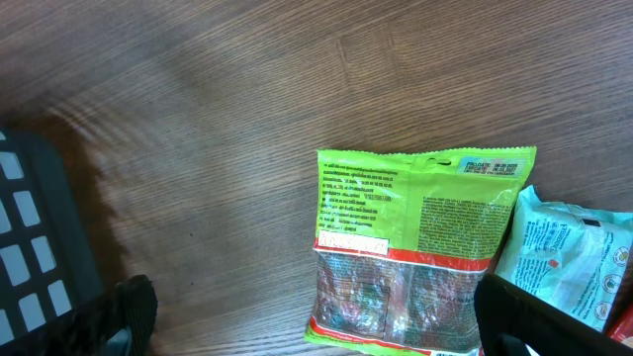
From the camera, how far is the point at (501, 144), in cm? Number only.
23.4
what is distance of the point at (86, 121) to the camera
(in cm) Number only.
27.8
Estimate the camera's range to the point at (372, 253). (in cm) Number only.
22.7
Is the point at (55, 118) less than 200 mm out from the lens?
No.
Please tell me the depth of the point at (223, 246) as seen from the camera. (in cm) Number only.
27.5
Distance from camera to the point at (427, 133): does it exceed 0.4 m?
No.
